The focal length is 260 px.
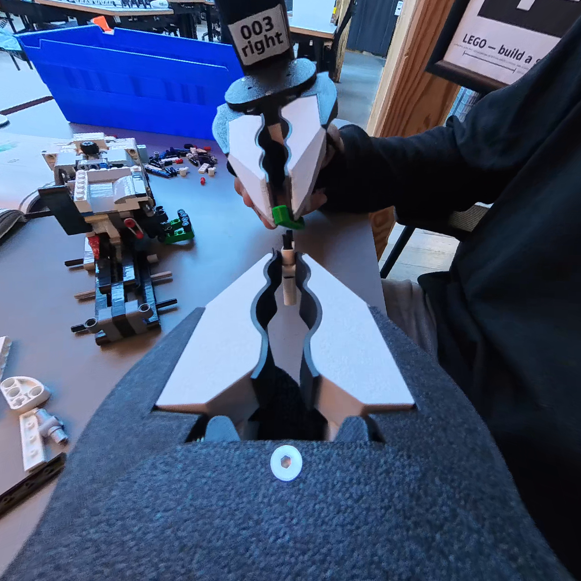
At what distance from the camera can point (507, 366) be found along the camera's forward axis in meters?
0.24

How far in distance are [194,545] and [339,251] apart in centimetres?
26.2

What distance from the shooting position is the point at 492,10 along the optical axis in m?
0.42

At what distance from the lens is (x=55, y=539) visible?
45 millimetres

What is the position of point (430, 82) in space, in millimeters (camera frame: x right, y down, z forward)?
(352, -526, 629)

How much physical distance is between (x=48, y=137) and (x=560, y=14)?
0.78 m

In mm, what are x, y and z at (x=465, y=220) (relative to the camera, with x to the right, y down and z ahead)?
(287, -117, 417)

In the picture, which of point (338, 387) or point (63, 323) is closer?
point (338, 387)

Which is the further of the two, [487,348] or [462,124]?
[462,124]

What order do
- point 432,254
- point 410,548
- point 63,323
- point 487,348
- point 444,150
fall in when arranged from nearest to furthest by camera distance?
1. point 410,548
2. point 63,323
3. point 487,348
4. point 444,150
5. point 432,254

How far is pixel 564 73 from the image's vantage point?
24.3cm

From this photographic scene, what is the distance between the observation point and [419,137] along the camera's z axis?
0.34 m

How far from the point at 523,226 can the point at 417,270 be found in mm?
1224

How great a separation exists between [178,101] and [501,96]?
43.1 centimetres

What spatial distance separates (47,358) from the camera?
0.17m

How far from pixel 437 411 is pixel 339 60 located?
548.6 cm

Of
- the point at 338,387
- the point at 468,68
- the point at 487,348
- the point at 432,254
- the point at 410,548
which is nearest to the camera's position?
the point at 410,548

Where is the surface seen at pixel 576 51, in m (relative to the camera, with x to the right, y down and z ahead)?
(0.266, -0.223, 0.232)

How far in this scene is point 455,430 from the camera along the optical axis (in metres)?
0.06

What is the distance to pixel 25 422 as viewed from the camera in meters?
0.15

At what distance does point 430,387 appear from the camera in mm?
69

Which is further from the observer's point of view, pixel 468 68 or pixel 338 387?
pixel 468 68

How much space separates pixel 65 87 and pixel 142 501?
56.4 cm
